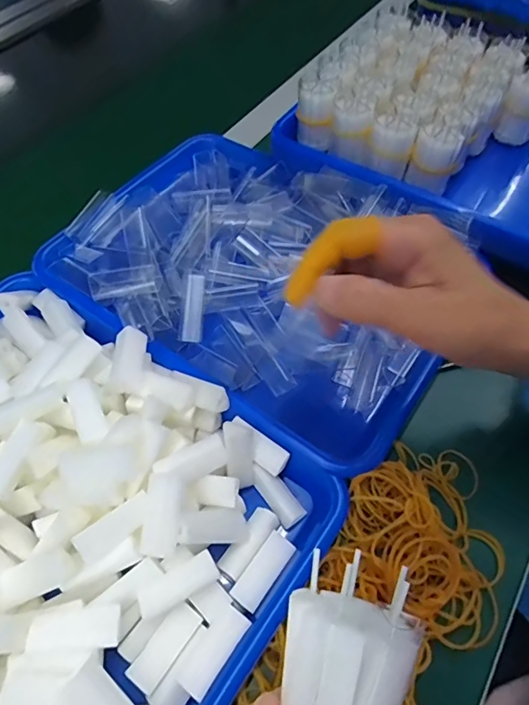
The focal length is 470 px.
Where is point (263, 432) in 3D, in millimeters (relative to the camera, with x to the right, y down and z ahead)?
(-1, 54, 322)

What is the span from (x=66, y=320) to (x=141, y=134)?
154.2 centimetres

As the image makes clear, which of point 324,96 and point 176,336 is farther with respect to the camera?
point 324,96

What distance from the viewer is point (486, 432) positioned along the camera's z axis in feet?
1.22

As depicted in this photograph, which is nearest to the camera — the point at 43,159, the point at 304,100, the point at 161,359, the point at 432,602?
the point at 432,602

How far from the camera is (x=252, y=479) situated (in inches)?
12.78

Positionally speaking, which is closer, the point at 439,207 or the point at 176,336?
the point at 176,336

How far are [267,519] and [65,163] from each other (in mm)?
1685

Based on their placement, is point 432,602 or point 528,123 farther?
point 528,123

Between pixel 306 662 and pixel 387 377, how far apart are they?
0.23 metres

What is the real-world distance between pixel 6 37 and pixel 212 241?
2023 mm

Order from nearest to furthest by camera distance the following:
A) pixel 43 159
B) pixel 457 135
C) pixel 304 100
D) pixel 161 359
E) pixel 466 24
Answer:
1. pixel 161 359
2. pixel 457 135
3. pixel 304 100
4. pixel 466 24
5. pixel 43 159

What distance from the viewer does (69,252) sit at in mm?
423

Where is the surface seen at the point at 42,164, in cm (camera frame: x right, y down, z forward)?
(-77.0, -65.2, 164.8)

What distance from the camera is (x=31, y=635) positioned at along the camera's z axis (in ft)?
0.81

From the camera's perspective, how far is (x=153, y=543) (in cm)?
27.0

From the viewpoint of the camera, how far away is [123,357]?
0.32 metres

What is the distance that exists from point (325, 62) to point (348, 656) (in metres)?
0.50

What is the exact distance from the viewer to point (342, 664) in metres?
0.17

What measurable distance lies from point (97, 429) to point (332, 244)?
0.18 metres

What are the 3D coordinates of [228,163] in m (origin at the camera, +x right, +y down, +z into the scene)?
(-0.037, -0.196, 0.491)

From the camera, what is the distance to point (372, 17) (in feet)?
1.70

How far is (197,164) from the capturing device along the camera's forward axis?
481 mm
